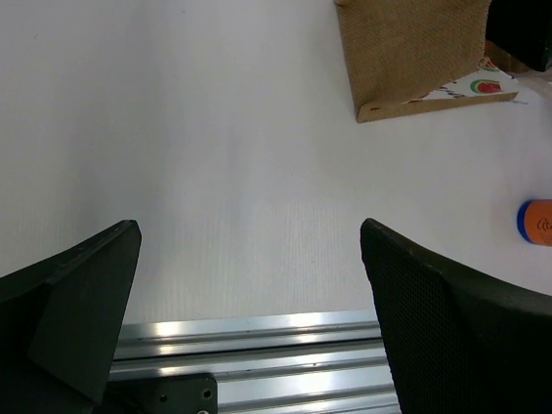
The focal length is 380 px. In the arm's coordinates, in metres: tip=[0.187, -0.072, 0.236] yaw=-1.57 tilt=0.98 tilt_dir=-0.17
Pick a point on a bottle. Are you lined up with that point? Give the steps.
Bottle: at (535, 213)
Spot straight below the gripper: (190, 221)
Offset right in the image ≈ 0.397 m
Offset up in the image ≈ 0.008 m
Image right, in the arm's axes = (cos(yaw), sin(yaw)) = (cos(-1.57), sin(-1.57)) = (0.001, -1.000)
Image up, in the arm's axes = (-sin(yaw), cos(yaw)) = (1.000, 0.001)
Move = offset right · image right + offset up · image up = 0.397 · (0.001, -1.000) + 0.008 · (1.000, 0.001) = (0.008, -0.397) m
New position = tip + move = (0.187, -0.072) + (0.008, -0.397) = (0.195, -0.469) m
Length of the move = √(0.008² + (-0.397)²) = 0.397 m
Lined up (within 0.02 m)? 0.397 ≥ 0.02, so no
